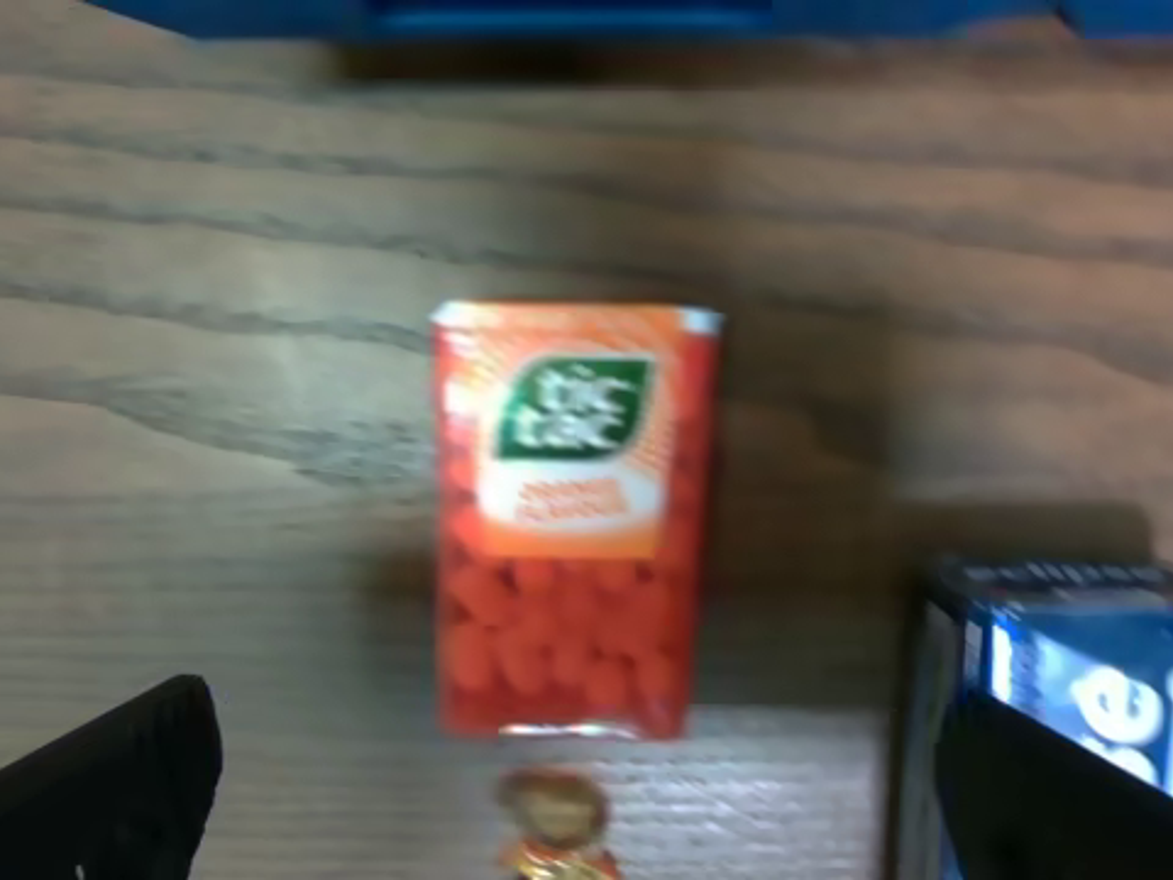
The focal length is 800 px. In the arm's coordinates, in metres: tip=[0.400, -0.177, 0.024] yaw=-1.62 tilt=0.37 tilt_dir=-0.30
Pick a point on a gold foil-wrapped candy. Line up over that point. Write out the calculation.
Gold foil-wrapped candy: pixel (558, 820)
Spot straight below the gripper: (558, 670)
Error right in the image ≈ 0.000 m
Error up in the image ≈ -0.031 m
Image right, in the arm's axes = (cos(yaw), sin(yaw)) = (cos(-1.62), sin(-1.62)) = (-0.049, -0.999)
Image up, in the arm's axes = (-sin(yaw), cos(yaw)) = (0.999, -0.049)
Move = error right × image right + error up × image up = 0.000 × (-0.049, -0.999) + (-0.031) × (0.999, -0.049) = (-0.031, 0.002) m
Target = tip + move = (0.400, -0.177) + (-0.031, 0.002) = (0.369, -0.175) m
Length of the move = √((-0.031)² + 0.002²) = 0.031 m
Lined up already (within 0.02 m)? 0.031 ≥ 0.02, so no
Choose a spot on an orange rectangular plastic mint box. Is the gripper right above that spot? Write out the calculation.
Orange rectangular plastic mint box: pixel (573, 517)
Spot straight below the gripper: (558, 670)
Error right in the image ≈ 0.001 m
Error up in the image ≈ 0.024 m
Image right, in the arm's axes = (cos(yaw), sin(yaw)) = (cos(-1.62), sin(-1.62)) = (-0.049, -0.999)
Image up, in the arm's axes = (-sin(yaw), cos(yaw)) = (0.999, -0.049)
Move = error right × image right + error up × image up = 0.001 × (-0.049, -0.999) + 0.024 × (0.999, -0.049) = (0.024, -0.002) m
Target = tip + move = (0.400, -0.177) + (0.024, -0.002) = (0.424, -0.179) m
Length of the move = √(0.024² + (-0.002)²) = 0.024 m
Lined up (within 0.02 m)? 0.024 ≥ 0.02, so no
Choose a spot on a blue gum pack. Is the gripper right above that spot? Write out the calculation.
Blue gum pack: pixel (1103, 685)
Spot straight below the gripper: (558, 670)
Error right in the image ≈ 0.072 m
Error up in the image ≈ 0.004 m
Image right, in the arm's axes = (cos(yaw), sin(yaw)) = (cos(-1.62), sin(-1.62)) = (-0.049, -0.999)
Image up, in the arm's axes = (-sin(yaw), cos(yaw)) = (0.999, -0.049)
Move = error right × image right + error up × image up = 0.072 × (-0.049, -0.999) + 0.004 × (0.999, -0.049) = (0.000, -0.072) m
Target = tip + move = (0.400, -0.177) + (0.000, -0.072) = (0.400, -0.249) m
Length of the move = √(0.000² + (-0.072)²) = 0.072 m
Lined up (within 0.02 m)? 0.072 ≥ 0.02, so no
